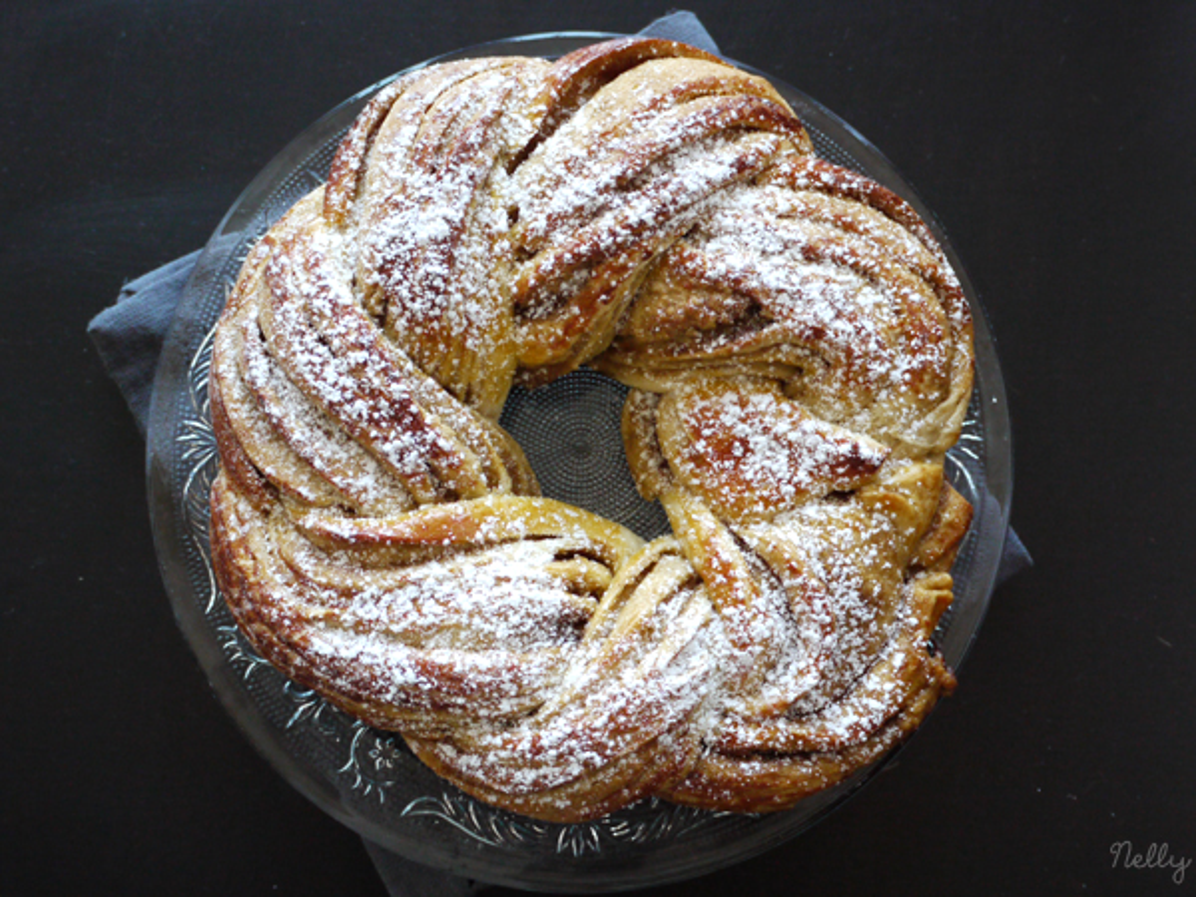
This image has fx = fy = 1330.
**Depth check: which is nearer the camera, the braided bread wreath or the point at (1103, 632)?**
braided bread wreath

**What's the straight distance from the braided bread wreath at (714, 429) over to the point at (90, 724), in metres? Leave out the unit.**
0.298

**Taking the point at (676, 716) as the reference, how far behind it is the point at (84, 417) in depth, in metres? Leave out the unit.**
0.124

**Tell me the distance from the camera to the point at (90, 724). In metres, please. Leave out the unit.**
0.560

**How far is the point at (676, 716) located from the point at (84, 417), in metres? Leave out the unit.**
0.294

